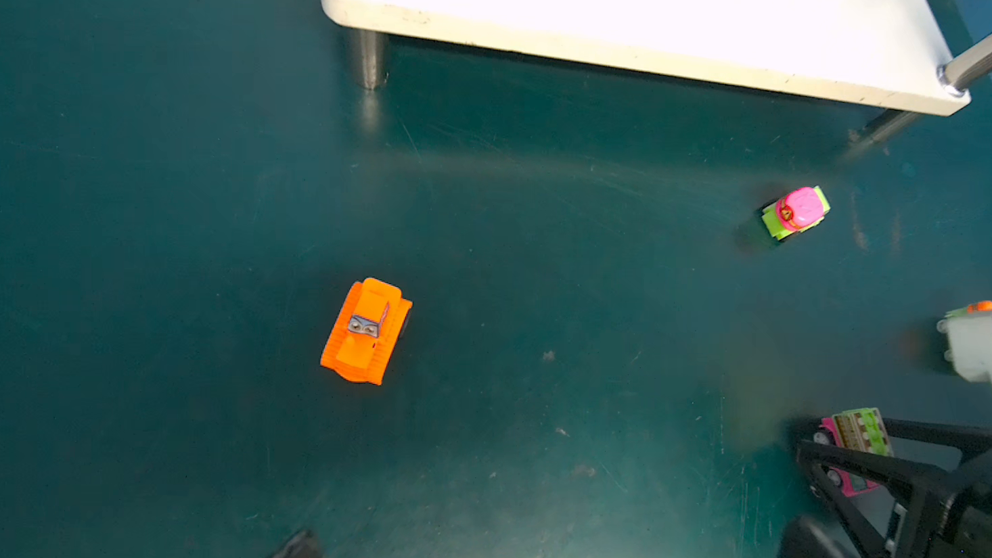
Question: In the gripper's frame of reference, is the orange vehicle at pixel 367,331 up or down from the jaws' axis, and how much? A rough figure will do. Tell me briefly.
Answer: The gripper should go 1 inch down.

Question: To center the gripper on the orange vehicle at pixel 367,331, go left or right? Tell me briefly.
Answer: My answer: left.

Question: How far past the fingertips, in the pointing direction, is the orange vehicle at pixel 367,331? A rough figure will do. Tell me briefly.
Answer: It's 4 inches.

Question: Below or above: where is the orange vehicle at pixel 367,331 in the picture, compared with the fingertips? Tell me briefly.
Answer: The orange vehicle at pixel 367,331 appears above the fingertips in the picture.

